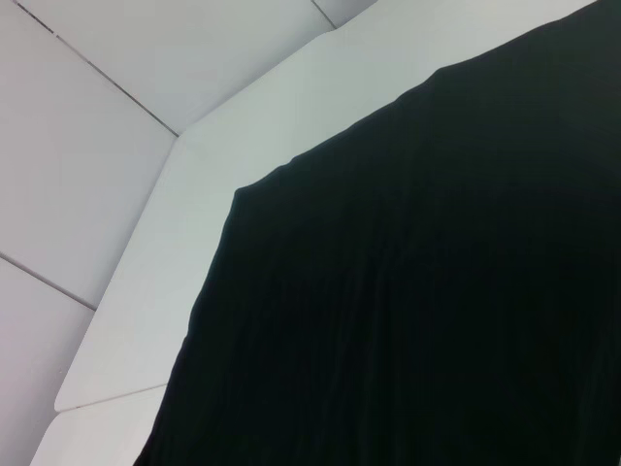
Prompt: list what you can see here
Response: dark cloth, white surface, pale tiles or panels with thin seams

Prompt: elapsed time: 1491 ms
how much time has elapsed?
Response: 1491 ms

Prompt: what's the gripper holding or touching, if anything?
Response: can't tell, no gripper is visible

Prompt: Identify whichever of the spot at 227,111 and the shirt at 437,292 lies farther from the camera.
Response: the spot at 227,111

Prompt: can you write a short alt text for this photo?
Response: a dark piece of cloth lies over a plain white surface with thin seams beside it.

